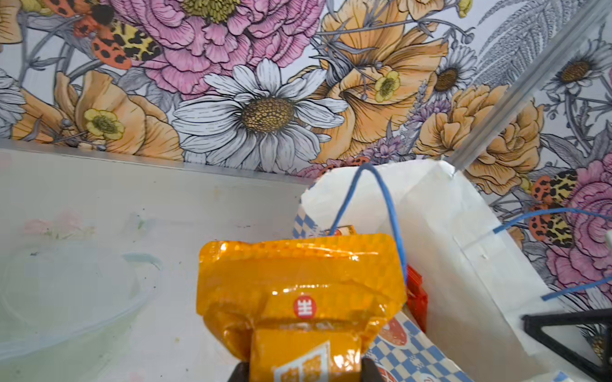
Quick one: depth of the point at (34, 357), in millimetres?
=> 330
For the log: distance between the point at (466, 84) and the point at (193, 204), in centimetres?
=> 64.1
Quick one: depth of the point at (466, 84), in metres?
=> 0.710
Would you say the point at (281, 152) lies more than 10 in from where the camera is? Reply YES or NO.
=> YES
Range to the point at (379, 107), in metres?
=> 0.687
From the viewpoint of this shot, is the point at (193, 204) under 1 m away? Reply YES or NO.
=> YES
